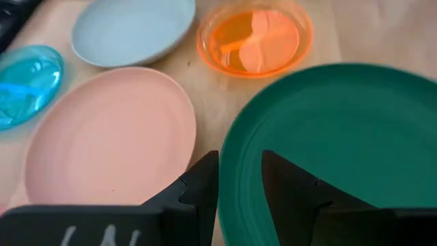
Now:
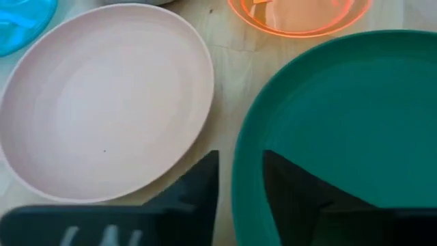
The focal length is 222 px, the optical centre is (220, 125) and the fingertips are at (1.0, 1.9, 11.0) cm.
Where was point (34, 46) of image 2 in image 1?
[50, 111]
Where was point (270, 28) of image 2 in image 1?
[238, 71]
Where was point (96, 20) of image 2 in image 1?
[99, 85]
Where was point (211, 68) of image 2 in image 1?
[192, 110]
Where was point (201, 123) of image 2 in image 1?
[189, 154]
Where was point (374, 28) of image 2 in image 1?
[320, 61]
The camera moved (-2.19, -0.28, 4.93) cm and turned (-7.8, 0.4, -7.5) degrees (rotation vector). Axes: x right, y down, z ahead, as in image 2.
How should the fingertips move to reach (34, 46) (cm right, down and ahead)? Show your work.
In image 1: (50, 111)
Lens distortion: small
Without the rotation = (50, 111) rotated by (7.8, -0.4, 7.5) degrees = (49, 57)
Shift in x = 49 - 34 = 15 px
Pixels from centre = 49 - 220 = -171 px
Depth = (focal length * move right - pixels from centre * move ahead) / shift = (222 * (-2.19) - (-171) * 4.93) / 15 = (-486.18 - (-843.03)) / 15 = 356.85 / 15 = 23.8 cm
Right of the camera: about -20.2 cm
Down from the camera: about -8.6 cm
Offset = (right, down, depth) - fingertips = (-20.2, -8.6, 23.8) - (1.0, 1.9, 11.0) = (-21.2, -10.5, 12.8) cm
Between the fingers? no
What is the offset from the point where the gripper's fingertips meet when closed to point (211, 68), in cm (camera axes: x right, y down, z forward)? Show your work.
In image 1: (192, 110)
Lens distortion: small
Without the rotation = (192, 110) rotated by (7.8, -0.4, 7.5) degrees = (194, 75)
Shift in x = 194 - 211 = -17 px
Pixels from centre = 194 - 220 = -26 px
Depth = (focal length * move right - pixels from centre * move ahead) / shift = (222 * (-2.19) - (-26) * 4.93) / (-17) = (-486.18 - (-128.18)) / (-17) = -358 / (-17) = 21.1 cm
Right of the camera = (x - centre x) * depth / focal length = (211 - 220) * 21.1 / 222 = -0.9 cm
Down from the camera = (y - centre y) * depth / focal length = (68 - 125) * 21.1 / 222 = -5.4 cm
Offset = (right, down, depth) - fingertips = (-0.9, -5.4, 21.1) - (1.0, 1.9, 11.0) = (-1.9, -7.3, 10.1) cm
Between the fingers? no
